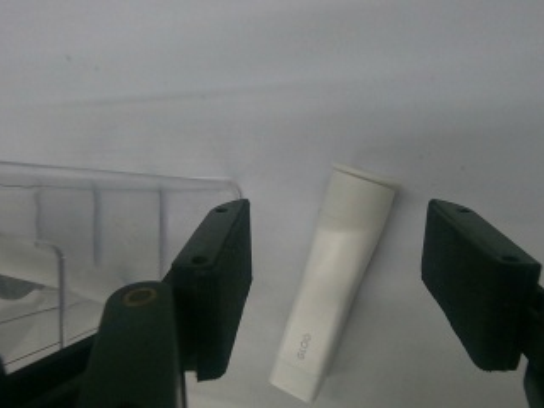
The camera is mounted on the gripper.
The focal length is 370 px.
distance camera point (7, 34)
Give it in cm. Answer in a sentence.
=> The range from the camera to point (7, 34) is 22.2 cm.
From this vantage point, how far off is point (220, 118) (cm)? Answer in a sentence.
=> The depth of point (220, 118) is 17.0 cm.
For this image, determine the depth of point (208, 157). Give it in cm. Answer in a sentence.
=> In camera coordinates, point (208, 157) has a depth of 17.3 cm.
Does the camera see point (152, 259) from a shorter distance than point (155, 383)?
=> No.
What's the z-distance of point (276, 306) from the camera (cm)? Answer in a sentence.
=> Point (276, 306) is at a depth of 16.2 cm.
